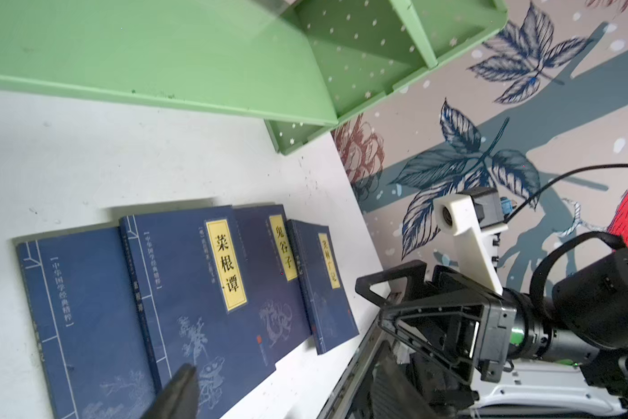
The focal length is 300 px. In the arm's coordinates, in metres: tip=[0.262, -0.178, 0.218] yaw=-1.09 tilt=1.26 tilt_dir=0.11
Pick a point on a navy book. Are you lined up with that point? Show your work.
Navy book: at (75, 267)
Spot straight below the gripper: (48, 412)
Offset right in the image: about -0.019 m (measured in the arm's xy plane; from this camera angle, the point appears right of the landing spot)
Offset up in the image: about 0.087 m
Image right, in the arm's axes = (cos(yaw), sin(yaw)) = (cos(-1.09), sin(-1.09)) = (0.462, -0.887)
Image up, in the arm's axes = (-sin(yaw), cos(yaw)) = (0.887, 0.462)
Move = offset right * image right + offset up * image up = -0.019 * (0.462, -0.887) + 0.087 * (0.887, 0.462) = (0.068, 0.057) m
Goal = tip + move = (0.262, -0.178) + (0.068, 0.057) = (0.330, -0.121) m
Length of the move = sqrt(0.068^2 + 0.057^2) = 0.089 m
Lined up (within 0.02 m)? 0.089 >= 0.02, so no
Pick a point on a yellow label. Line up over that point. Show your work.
Yellow label: at (219, 229)
Spot straight below the gripper: (48, 412)
Offset right in the image: about 0.099 m
Offset up in the image: about 0.167 m
Image right, in the arm's axes = (cos(yaw), sin(yaw)) = (cos(-1.09), sin(-1.09)) = (0.462, -0.887)
Image up, in the arm's axes = (-sin(yaw), cos(yaw)) = (0.887, 0.462)
Move = offset right * image right + offset up * image up = 0.099 * (0.462, -0.887) + 0.167 * (0.887, 0.462) = (0.194, -0.011) m
Goal = tip + move = (0.262, -0.178) + (0.194, -0.011) = (0.456, -0.189) m
Length of the move = sqrt(0.194^2 + (-0.011)^2) = 0.194 m
Already lined up (within 0.02 m)? 0.194 >= 0.02, so no
